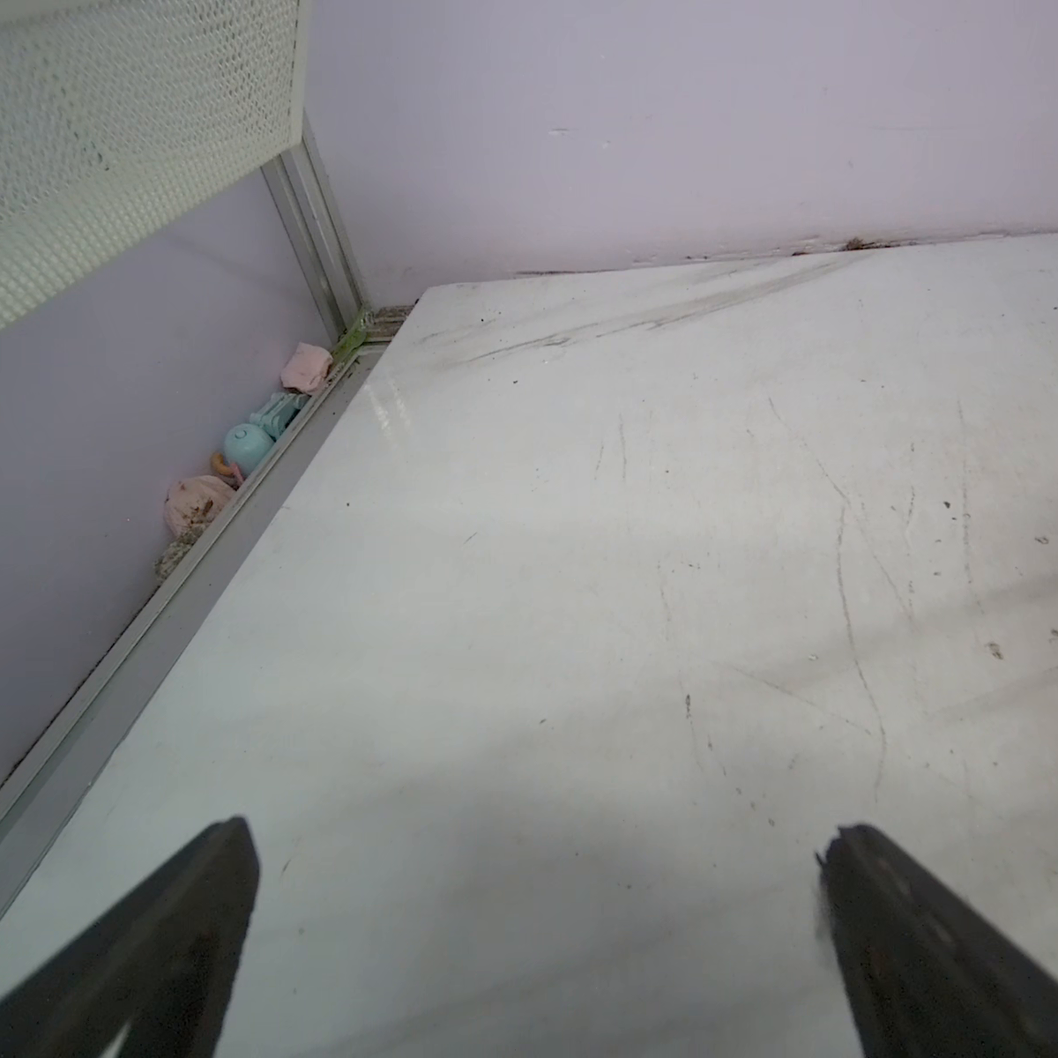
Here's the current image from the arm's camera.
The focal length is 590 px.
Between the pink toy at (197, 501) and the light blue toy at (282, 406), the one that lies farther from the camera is the light blue toy.
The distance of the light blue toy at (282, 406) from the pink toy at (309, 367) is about 41 mm.
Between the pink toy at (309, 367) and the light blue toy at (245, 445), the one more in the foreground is the light blue toy.
